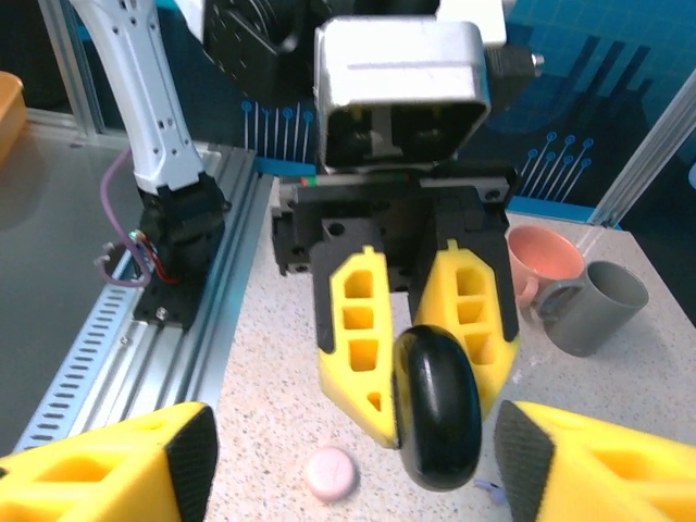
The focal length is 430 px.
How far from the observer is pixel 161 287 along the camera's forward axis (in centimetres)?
53.7

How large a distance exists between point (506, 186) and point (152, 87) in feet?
1.203

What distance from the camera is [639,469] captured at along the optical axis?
69 mm

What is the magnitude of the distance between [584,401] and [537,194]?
477mm

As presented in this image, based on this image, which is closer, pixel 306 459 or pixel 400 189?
pixel 400 189

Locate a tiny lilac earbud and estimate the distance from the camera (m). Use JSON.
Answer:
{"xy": [492, 492], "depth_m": 0.436}

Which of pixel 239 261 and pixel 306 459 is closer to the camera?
pixel 306 459

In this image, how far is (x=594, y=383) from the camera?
1.844 ft

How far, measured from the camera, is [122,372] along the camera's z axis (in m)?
0.464

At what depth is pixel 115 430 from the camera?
7.6 cm

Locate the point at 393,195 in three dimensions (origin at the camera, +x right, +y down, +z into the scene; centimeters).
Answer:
(1.6, -2.6, 15.8)

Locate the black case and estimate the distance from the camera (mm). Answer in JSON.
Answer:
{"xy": [437, 405], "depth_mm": 116}

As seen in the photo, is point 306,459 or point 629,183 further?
point 629,183

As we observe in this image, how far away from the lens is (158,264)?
20.43 inches

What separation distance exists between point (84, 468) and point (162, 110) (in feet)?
1.366

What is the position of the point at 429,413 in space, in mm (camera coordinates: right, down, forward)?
(22, 41, 117)

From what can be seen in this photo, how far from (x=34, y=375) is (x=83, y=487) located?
497 mm

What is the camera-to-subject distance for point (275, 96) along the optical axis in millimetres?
241

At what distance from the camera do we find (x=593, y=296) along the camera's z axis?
52.3 centimetres
